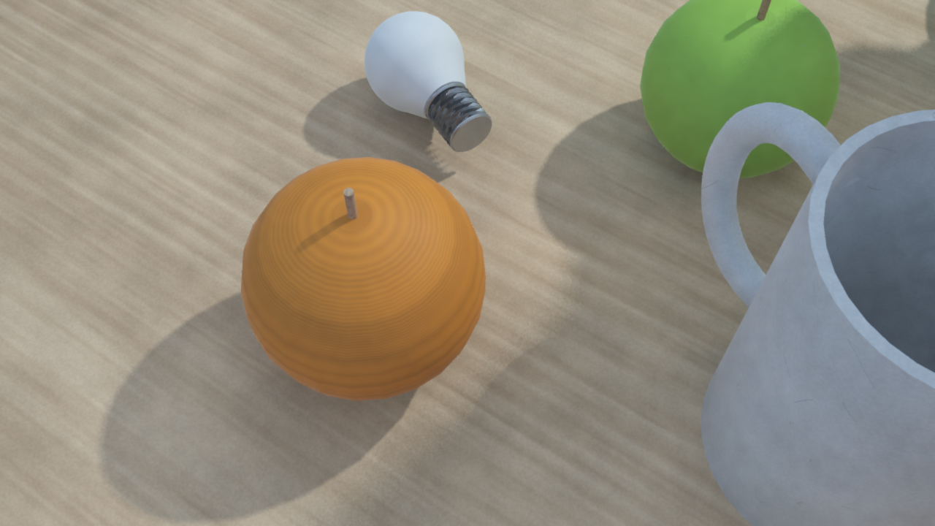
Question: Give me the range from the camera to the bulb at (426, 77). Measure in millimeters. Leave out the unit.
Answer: 310

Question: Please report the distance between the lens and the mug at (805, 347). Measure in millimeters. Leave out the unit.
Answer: 195

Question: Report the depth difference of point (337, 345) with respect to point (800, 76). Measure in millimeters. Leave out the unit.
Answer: -42

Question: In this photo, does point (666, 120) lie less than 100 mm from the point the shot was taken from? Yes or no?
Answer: No.

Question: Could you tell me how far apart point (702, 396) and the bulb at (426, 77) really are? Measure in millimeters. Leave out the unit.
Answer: 135

